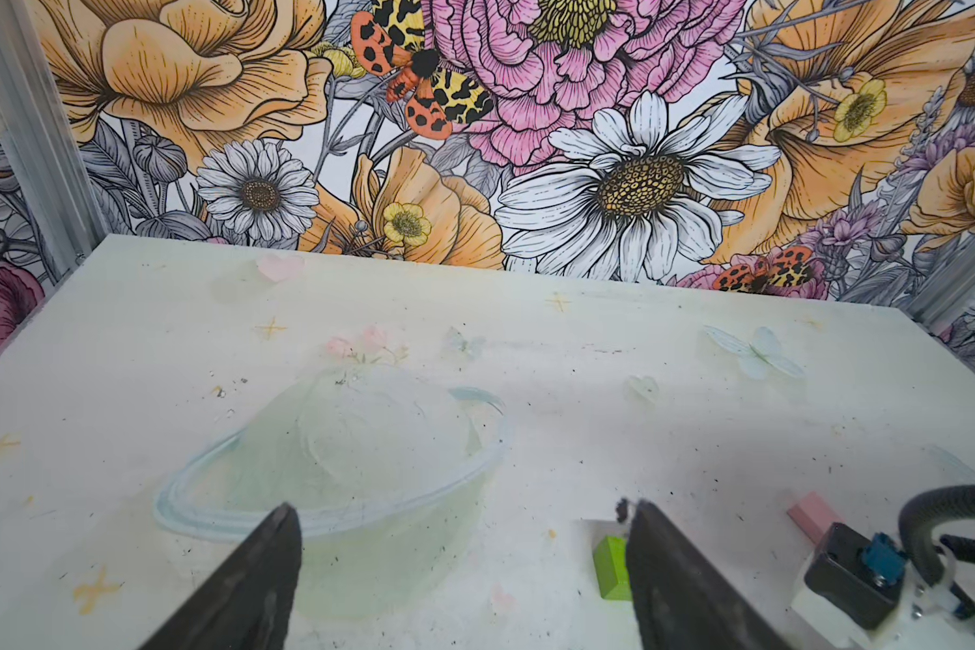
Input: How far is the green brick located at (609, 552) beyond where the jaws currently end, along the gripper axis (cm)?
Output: 13.1 cm
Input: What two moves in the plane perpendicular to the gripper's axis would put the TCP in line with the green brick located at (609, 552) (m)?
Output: Right 0.102 m, down 0.206 m
